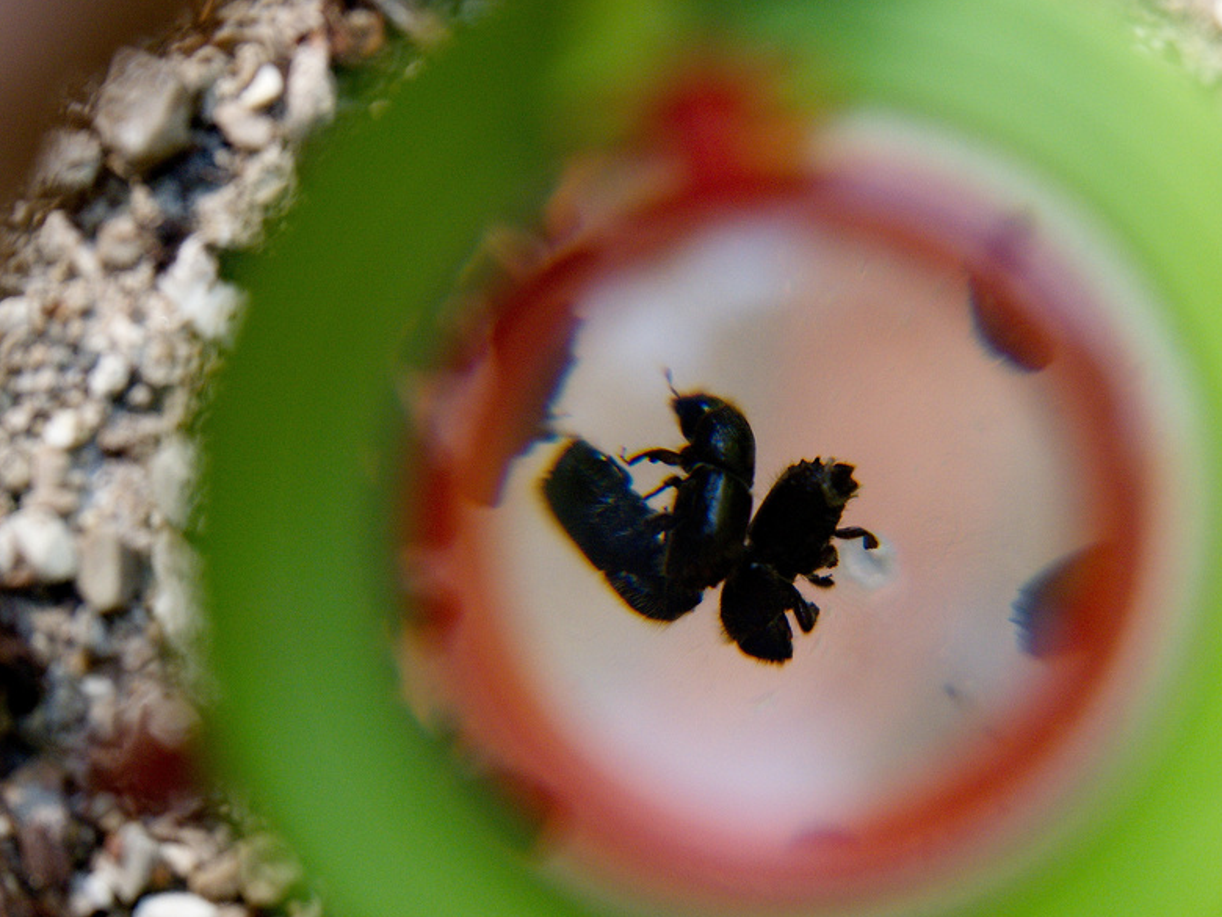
- What depth does the camera see the surface at [359, 505] at in millimetres? Roughly is fine.
- 102 millimeters
- In this photo, does the plastic rim at pixel [1203, 735] lie less than 50 millimeters from the point the shot was taken from? Yes or no?
- No
- Using depth, how far is the black beetle at pixel [708, 527] from the red inner ring at pixel [937, 806] in millimetres? Roughly is fine.
- 17 millimeters
- depth from camera for the surface at [1091, 775]
Give it in millimetres. Roughly is fine.
- 102 millimeters
- Give me the range from the camera to the black beetle at pixel [708, 527]. Give it in millimetres. Roughly is fine.
- 103 millimeters
- The red inner ring at pixel [937, 806] — depth in millimetres? Roughly is fine.
- 105 millimeters
- i need the depth for the surface at [871, 372]
Give it in millimetres. Roughly is fine.
- 107 millimeters
